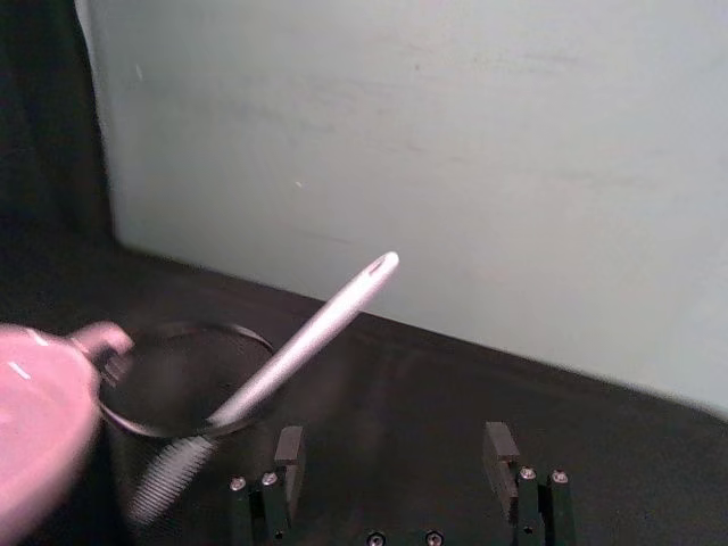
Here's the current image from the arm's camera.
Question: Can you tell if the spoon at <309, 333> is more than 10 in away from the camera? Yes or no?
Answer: no

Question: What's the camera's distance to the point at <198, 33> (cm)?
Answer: 74 cm

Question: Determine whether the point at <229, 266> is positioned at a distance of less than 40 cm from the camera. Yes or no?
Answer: no

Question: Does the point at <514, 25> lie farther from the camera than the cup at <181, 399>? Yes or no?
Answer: yes

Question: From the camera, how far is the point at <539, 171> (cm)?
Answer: 67 cm

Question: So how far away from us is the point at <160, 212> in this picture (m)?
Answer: 0.91 m

